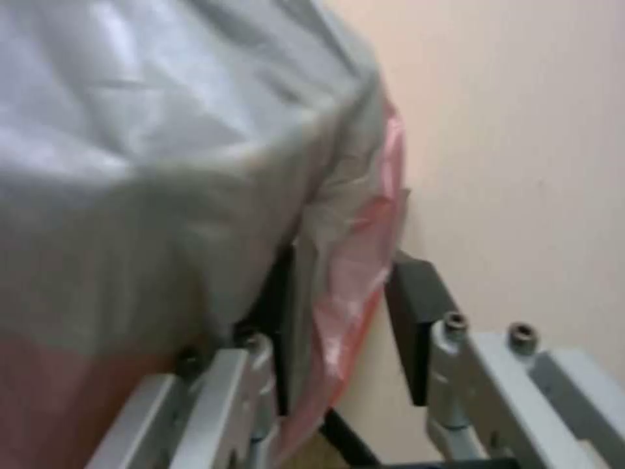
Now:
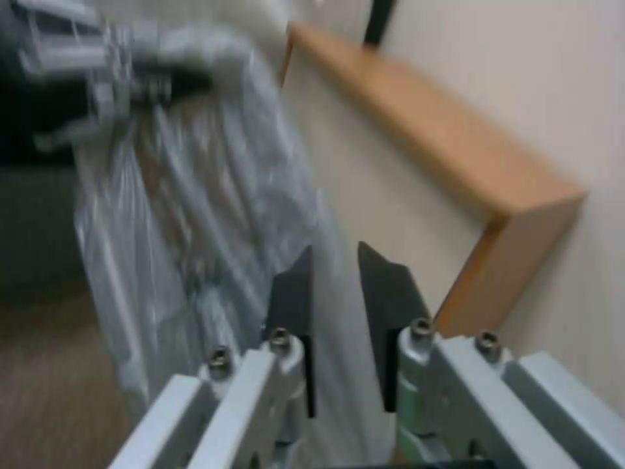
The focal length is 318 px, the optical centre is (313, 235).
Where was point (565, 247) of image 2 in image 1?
[400, 247]
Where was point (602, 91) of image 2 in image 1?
[412, 118]
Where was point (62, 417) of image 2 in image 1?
out of view
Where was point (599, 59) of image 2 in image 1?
[407, 93]
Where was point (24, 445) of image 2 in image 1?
out of view
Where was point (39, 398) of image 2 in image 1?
out of view
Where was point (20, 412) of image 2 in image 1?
out of view
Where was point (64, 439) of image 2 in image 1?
out of view
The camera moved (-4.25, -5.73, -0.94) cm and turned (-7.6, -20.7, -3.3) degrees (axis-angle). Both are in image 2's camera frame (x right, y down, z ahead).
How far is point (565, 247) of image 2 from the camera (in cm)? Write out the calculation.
In image 1: (400, 247)
Lens distortion: small
With the camera's turn undone = (400, 247) rotated by (7.6, 20.7, 3.3) degrees = (545, 212)
Parallax in y = 212 - 247 = -35 px
Pixels from centre = 212 - 235 = -23 px
Depth = (focal length × move down - pixels from centre × move ahead) / parallax = (318 × (-5.73) - (-23) × (-0.94)) / (-35) = (-1822.14 - 21.62) / (-35) = -1843.76 / (-35) = 52.7 cm
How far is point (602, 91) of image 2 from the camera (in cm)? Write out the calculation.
In image 1: (412, 118)
Lens distortion: small, but non-square pixels can throw off triangulation
Depth by eye ≈ 47.0 cm
